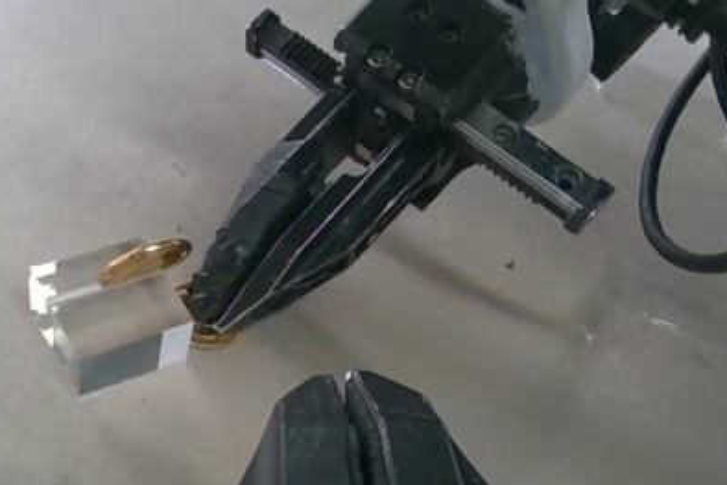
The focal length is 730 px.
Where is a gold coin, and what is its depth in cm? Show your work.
Pixel: (150, 260)
Edge pixels: (101, 275), (191, 246)
Size in the image = √((191 − 101)² + (275 − 246)²) = 95 px
Actual size ≈ 2.4 cm
Depth = focal length × actual size / size in the image = 730 × 2.4 / 95 = 18.4 cm
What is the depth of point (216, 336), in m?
0.187
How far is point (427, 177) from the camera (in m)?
0.188
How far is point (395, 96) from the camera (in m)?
0.180
